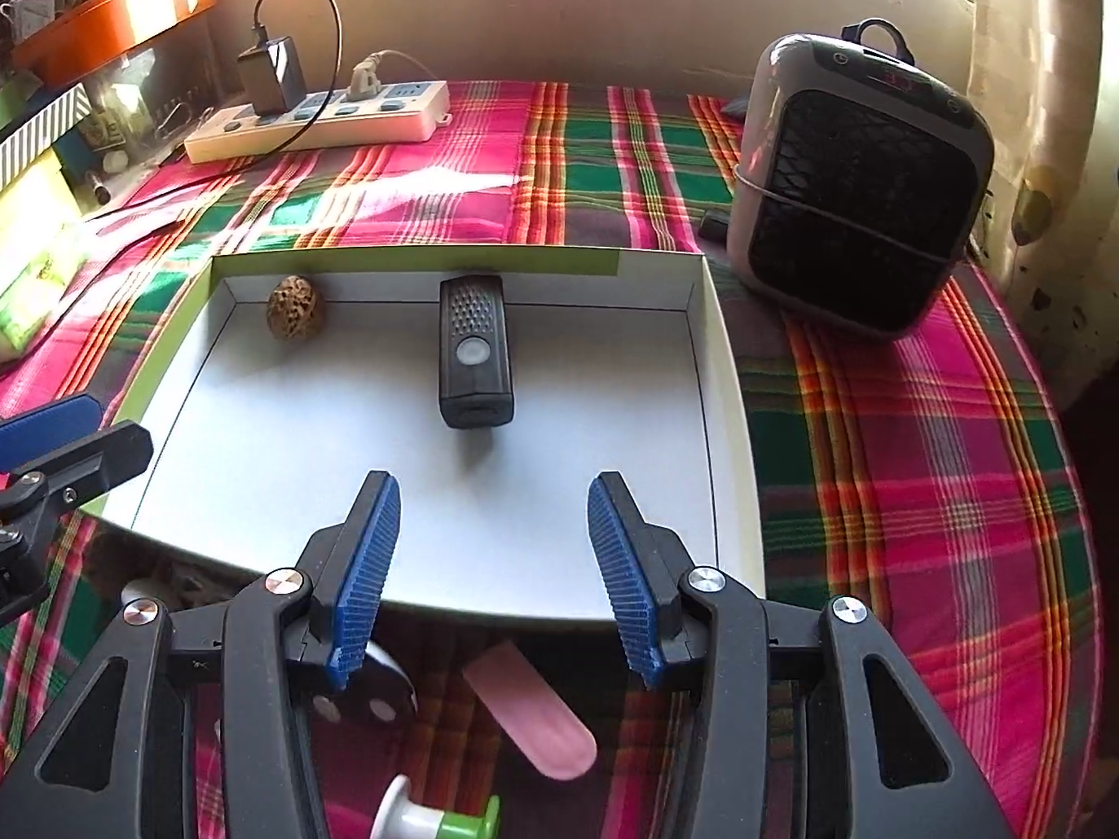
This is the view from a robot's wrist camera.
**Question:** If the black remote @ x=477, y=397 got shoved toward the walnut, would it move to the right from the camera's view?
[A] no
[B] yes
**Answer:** A

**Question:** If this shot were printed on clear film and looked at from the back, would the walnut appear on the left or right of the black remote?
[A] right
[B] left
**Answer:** A

